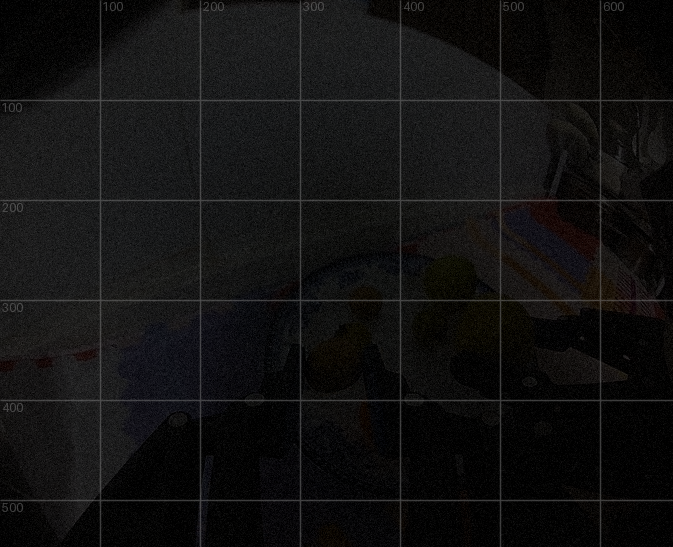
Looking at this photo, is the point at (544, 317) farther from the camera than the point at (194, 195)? Yes.
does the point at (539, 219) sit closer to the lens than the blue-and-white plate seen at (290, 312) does No.
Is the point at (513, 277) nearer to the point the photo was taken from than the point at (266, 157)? No.
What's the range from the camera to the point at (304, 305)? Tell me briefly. It's about 20.7 cm away.
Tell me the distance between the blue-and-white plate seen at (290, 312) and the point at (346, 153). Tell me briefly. approx 14.0 cm
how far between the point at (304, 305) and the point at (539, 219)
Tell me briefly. ~49.9 cm
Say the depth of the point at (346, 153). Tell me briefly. Approximately 20.0 cm.
